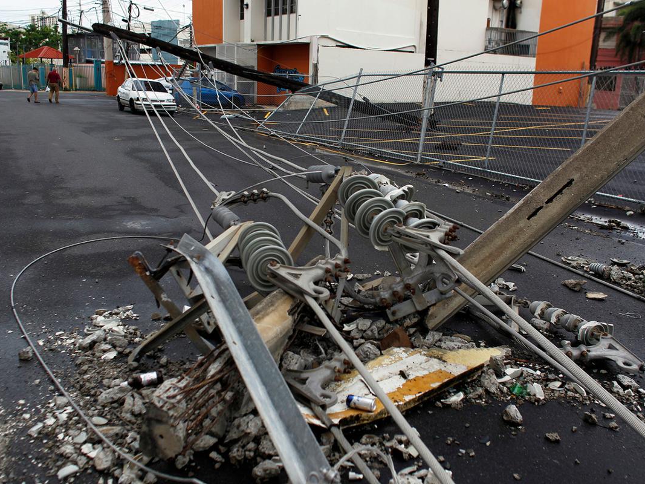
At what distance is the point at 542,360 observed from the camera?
4.16m

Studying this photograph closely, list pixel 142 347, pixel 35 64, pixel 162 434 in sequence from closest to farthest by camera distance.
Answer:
pixel 162 434 → pixel 142 347 → pixel 35 64

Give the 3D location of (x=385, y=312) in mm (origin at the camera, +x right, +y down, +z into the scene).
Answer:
(497, 550, 4451)

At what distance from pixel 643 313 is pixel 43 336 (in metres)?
5.13

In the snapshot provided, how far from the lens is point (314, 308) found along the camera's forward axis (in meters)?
3.17

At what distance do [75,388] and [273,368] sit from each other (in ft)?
5.78

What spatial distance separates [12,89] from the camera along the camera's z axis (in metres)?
49.1

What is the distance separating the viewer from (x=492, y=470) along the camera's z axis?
3.08m

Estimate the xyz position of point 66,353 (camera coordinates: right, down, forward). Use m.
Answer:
(-1.83, 0.80, 4.10)

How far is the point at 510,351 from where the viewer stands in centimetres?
426

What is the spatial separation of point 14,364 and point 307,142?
12.1 meters

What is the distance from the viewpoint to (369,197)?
165 inches

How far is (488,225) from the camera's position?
7.85 metres

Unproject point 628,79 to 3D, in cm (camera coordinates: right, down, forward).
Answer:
(688, -365, 1271)

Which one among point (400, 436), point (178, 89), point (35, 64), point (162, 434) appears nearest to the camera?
point (162, 434)

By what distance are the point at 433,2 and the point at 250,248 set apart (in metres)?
15.4

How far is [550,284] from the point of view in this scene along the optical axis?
19.1ft

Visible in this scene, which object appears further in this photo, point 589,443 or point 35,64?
point 35,64

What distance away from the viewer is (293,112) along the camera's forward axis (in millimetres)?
17732

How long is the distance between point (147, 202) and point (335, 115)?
27.5 ft

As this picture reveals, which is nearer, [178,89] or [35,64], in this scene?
[178,89]

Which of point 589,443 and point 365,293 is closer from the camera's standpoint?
point 589,443

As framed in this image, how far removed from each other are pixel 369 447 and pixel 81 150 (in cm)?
1214
